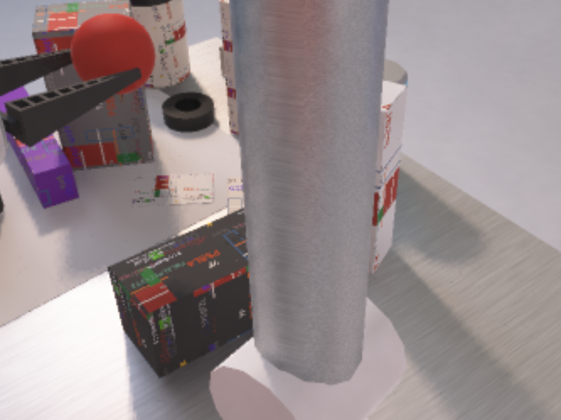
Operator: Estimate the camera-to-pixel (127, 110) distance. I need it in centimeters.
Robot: 80.6 cm.
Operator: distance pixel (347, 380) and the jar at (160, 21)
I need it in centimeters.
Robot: 63.3 cm.
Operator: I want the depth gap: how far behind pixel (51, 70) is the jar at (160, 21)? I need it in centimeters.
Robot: 32.7 cm.
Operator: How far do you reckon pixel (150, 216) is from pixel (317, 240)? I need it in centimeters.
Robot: 45.8 cm.
